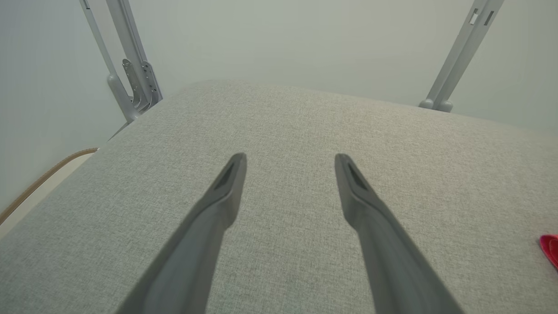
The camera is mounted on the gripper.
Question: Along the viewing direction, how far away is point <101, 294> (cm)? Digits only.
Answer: 16.4

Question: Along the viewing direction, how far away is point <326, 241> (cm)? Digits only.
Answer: 19.3

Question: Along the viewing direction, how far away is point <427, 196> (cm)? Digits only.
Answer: 22.7

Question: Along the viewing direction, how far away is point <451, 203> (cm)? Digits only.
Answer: 22.2

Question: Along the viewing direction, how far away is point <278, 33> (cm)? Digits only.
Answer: 59.2

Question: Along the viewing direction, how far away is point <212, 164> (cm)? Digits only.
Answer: 25.1

